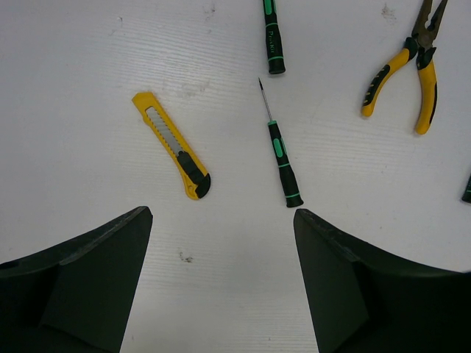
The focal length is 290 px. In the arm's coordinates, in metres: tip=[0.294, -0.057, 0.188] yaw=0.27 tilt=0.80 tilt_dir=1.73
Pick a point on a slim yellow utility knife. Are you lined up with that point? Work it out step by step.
Slim yellow utility knife: pixel (195, 176)
Going straight down, the gripper lands at: (210, 183)
Gap right in the image ≈ -0.017 m
Gap up in the image ≈ 0.008 m
Image right, in the arm's axes = (cos(yaw), sin(yaw)) = (cos(0.27), sin(0.27)) = (0.964, 0.267)
Image up, in the arm's axes = (-sin(yaw), cos(yaw)) = (-0.267, 0.964)
Move = gap right · image right + gap up · image up = -0.017 · (0.964, 0.267) + 0.008 · (-0.267, 0.964) = (-0.019, 0.003) m
Target = tip + move = (0.294, -0.057) + (-0.019, 0.003) = (0.275, -0.054) m
Distance to move = √((-0.019)² + 0.003²) = 0.019 m
Lined up (within 0.02 m)? 0.019 < 0.02, so yes
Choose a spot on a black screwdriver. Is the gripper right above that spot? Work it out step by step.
Black screwdriver: pixel (287, 174)
Going straight down, the gripper lands at: (210, 183)
Gap right in the image ≈ 0.084 m
Gap up in the image ≈ 0.010 m
Image right, in the arm's axes = (cos(yaw), sin(yaw)) = (cos(0.27), sin(0.27)) = (0.964, 0.267)
Image up, in the arm's axes = (-sin(yaw), cos(yaw)) = (-0.267, 0.964)
Move = gap right · image right + gap up · image up = 0.084 · (0.964, 0.267) + 0.010 · (-0.267, 0.964) = (0.078, 0.032) m
Target = tip + move = (0.294, -0.057) + (0.078, 0.032) = (0.372, -0.025) m
Distance to move = √(0.078² + 0.032²) = 0.084 m
Lined up (within 0.02 m)? 0.084 ≥ 0.02, so no
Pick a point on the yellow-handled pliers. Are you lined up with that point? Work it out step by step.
Yellow-handled pliers: pixel (419, 43)
Going straight down, the gripper lands at: (210, 183)
Gap right in the image ≈ 0.229 m
Gap up in the image ≈ 0.155 m
Image right, in the arm's axes = (cos(yaw), sin(yaw)) = (cos(0.27), sin(0.27)) = (0.964, 0.267)
Image up, in the arm's axes = (-sin(yaw), cos(yaw)) = (-0.267, 0.964)
Move = gap right · image right + gap up · image up = 0.229 · (0.964, 0.267) + 0.155 · (-0.267, 0.964) = (0.179, 0.211) m
Target = tip + move = (0.294, -0.057) + (0.179, 0.211) = (0.473, 0.154) m
Distance to move = √(0.179² + 0.211²) = 0.277 m
Lined up (within 0.02 m)? 0.277 ≥ 0.02, so no
